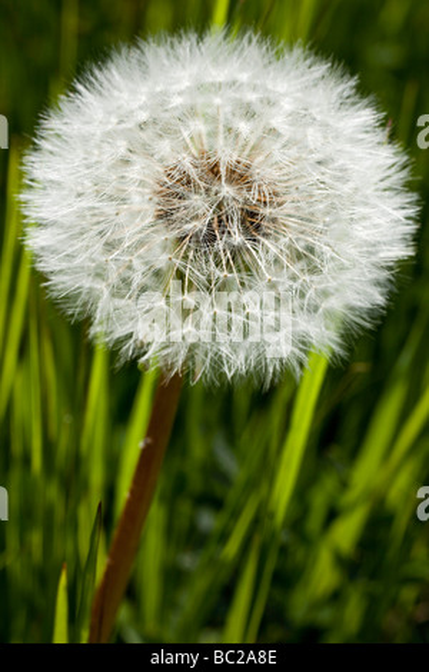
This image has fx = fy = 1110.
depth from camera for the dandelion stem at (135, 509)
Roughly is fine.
about 0.12 metres
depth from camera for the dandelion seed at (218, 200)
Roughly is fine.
about 0.12 metres
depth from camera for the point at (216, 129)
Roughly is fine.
about 0.13 metres
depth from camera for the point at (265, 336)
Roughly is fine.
about 0.12 metres
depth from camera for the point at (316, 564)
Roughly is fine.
about 0.17 metres
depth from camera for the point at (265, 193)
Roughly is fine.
about 0.13 metres
